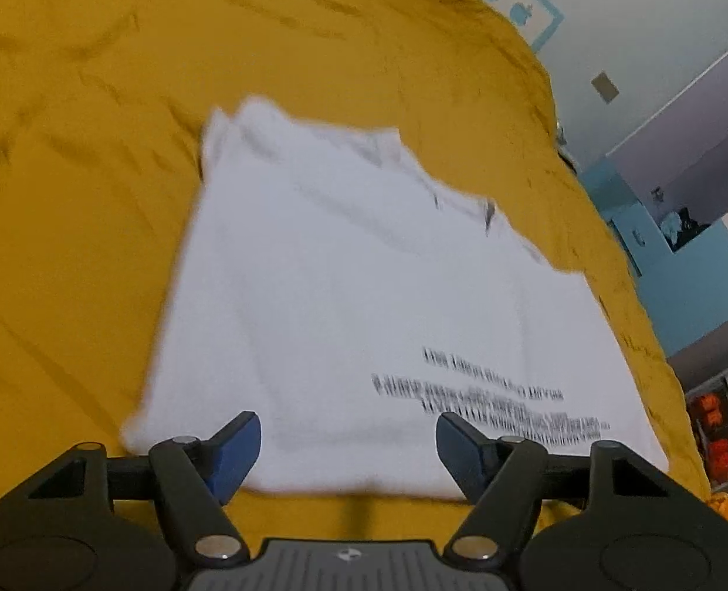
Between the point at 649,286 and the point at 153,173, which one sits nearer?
the point at 153,173

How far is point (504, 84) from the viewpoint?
4.310 feet

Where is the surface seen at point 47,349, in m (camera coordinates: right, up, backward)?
(-0.121, -0.019, -0.135)

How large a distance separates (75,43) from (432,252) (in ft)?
1.09

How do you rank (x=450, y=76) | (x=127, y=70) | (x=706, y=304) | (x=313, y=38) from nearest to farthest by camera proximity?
1. (x=127, y=70)
2. (x=313, y=38)
3. (x=450, y=76)
4. (x=706, y=304)

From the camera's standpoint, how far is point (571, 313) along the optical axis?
492 millimetres

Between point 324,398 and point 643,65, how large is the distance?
7.643 ft

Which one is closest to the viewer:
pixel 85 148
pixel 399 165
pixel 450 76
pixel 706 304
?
pixel 85 148

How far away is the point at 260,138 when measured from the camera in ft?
0.96

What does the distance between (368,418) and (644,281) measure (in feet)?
6.43

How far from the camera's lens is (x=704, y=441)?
1378mm

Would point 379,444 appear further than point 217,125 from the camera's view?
No

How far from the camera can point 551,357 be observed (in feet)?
1.29

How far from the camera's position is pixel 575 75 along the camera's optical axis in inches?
68.58

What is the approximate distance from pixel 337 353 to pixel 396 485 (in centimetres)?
7.4

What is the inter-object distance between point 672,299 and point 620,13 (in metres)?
1.32

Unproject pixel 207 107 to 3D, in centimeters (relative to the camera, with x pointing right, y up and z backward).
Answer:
(-11.4, 14.0, -28.7)

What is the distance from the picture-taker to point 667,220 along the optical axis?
181.2 cm

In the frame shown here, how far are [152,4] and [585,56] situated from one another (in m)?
2.02

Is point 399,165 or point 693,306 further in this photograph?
point 693,306

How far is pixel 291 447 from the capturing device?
0.571 feet

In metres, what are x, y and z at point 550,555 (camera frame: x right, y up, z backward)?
(0.029, -0.039, -0.054)

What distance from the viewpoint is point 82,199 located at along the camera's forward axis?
0.18m
